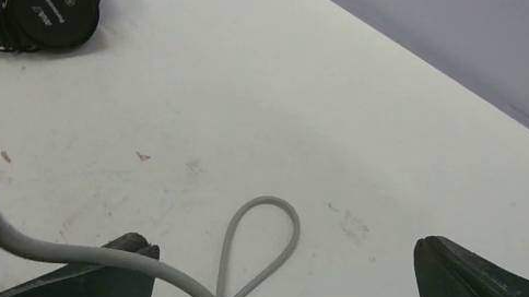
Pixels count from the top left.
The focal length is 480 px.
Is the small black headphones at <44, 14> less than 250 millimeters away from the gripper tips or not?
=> No.
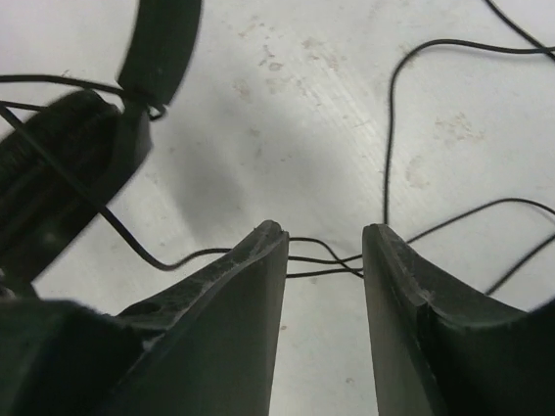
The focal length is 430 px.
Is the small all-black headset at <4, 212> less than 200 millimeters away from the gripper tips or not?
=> Yes.
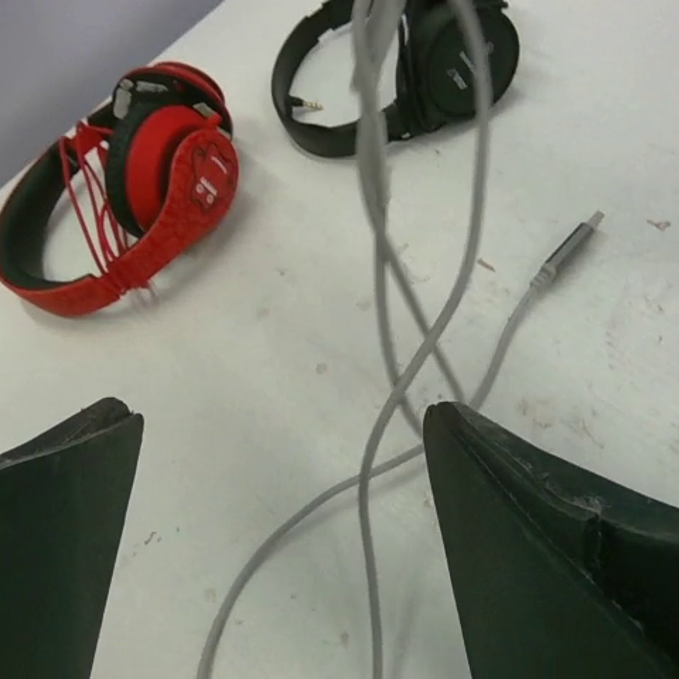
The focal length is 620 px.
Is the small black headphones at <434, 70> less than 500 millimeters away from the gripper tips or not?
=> Yes.
